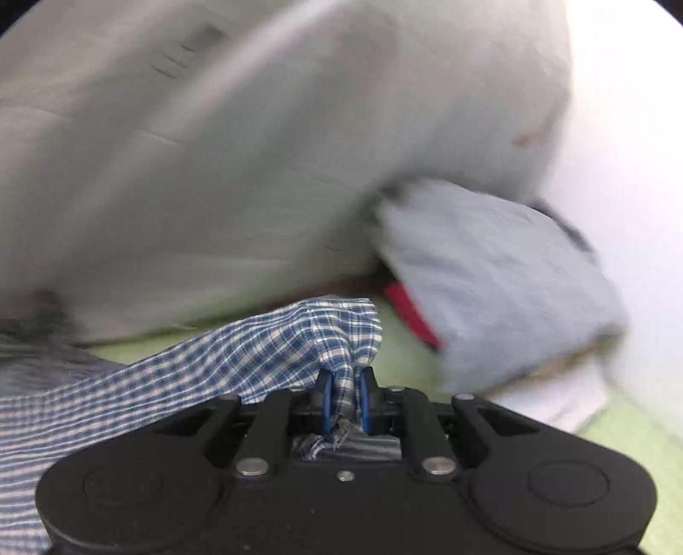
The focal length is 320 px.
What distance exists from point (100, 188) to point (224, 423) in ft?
0.920

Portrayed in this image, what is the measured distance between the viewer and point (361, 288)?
0.474 meters

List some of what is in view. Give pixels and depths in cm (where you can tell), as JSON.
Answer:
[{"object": "folded light blue garment", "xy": [491, 278], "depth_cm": 28.3}, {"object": "plaid shirt", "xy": [265, 354]}]

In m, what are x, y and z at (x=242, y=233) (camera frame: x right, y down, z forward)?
(-0.116, -0.068, 0.330)

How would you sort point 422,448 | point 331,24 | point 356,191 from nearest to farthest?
point 422,448
point 331,24
point 356,191

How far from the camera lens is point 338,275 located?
0.436 metres

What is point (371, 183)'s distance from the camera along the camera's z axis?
342mm

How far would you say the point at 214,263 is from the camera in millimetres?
342

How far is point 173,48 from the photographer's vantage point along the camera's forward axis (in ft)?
0.584

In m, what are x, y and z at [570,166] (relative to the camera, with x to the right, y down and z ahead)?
(0.393, -0.228, 0.429)

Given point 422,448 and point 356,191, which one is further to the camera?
point 356,191

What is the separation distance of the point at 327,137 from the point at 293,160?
41 millimetres

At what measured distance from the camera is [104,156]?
20.2 cm

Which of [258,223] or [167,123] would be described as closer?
[167,123]

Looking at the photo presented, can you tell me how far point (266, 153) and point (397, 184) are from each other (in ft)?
0.507

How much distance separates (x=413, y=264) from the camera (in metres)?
0.296

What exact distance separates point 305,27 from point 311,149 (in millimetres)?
124

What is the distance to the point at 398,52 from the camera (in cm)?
24.1
